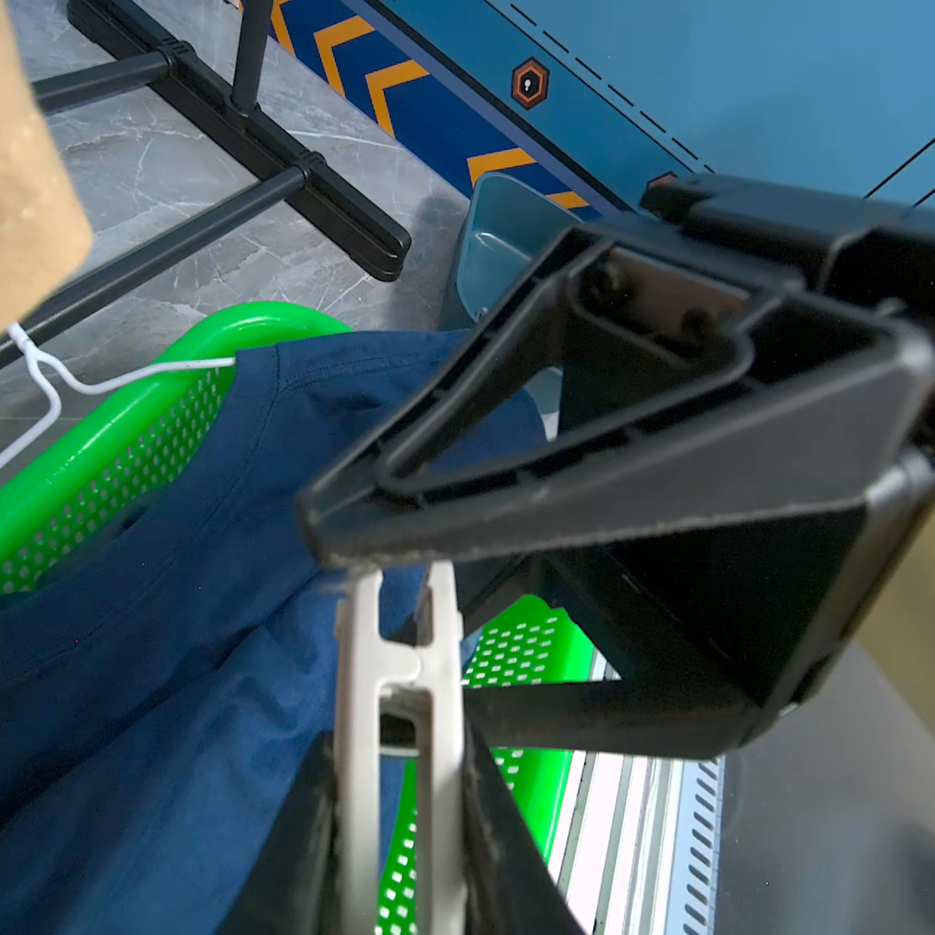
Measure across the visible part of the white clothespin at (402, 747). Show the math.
Real size: about 2.0 cm
Opposite edges: (334, 749), (464, 747)
Size in pixels = sqrt((464 - 334)^2 + (749 - 747)^2) = 130 px
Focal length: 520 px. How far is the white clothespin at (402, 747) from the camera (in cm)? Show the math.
Distance = focal length * real size / size in pixels = 520 * 2.0 / 130 = 8.0 cm
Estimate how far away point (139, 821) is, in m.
0.162
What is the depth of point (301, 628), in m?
0.229
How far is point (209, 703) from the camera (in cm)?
18.5
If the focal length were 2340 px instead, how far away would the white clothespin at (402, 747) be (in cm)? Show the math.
Distance = focal length * real size / size in pixels = 2340 * 2.0 / 130 = 36.0 cm
